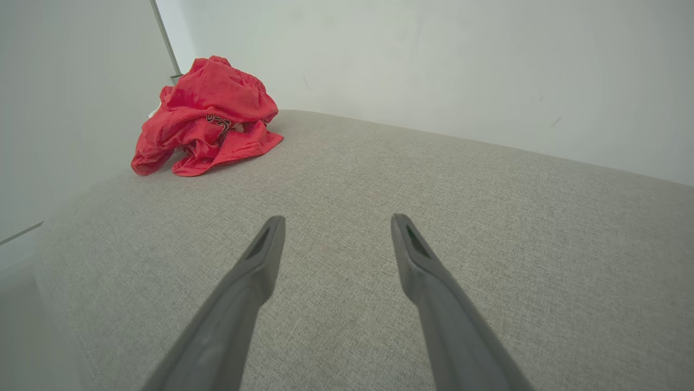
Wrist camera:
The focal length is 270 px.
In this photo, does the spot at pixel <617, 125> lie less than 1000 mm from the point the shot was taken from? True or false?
true
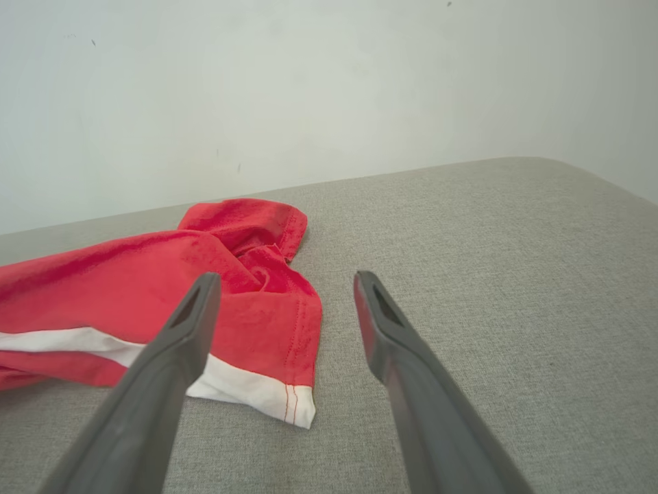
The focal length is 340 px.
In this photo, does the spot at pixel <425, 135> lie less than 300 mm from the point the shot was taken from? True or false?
false
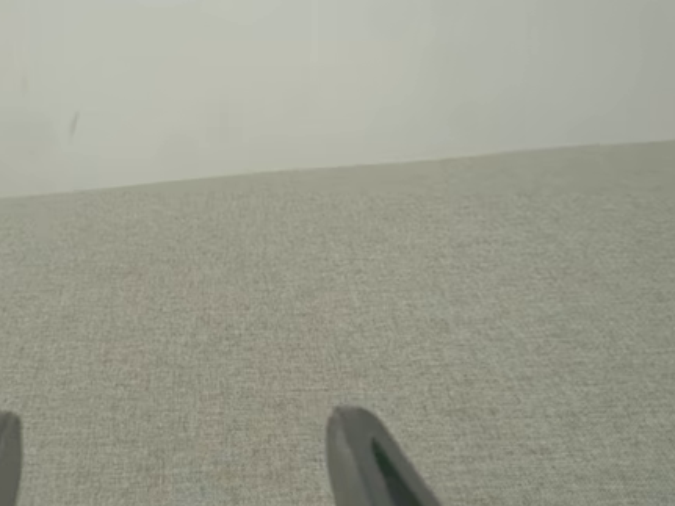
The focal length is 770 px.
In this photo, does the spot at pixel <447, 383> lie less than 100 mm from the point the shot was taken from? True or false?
false
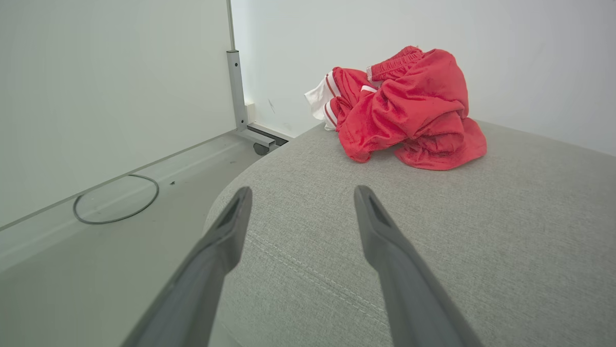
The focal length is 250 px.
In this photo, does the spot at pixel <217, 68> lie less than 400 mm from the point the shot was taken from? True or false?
false
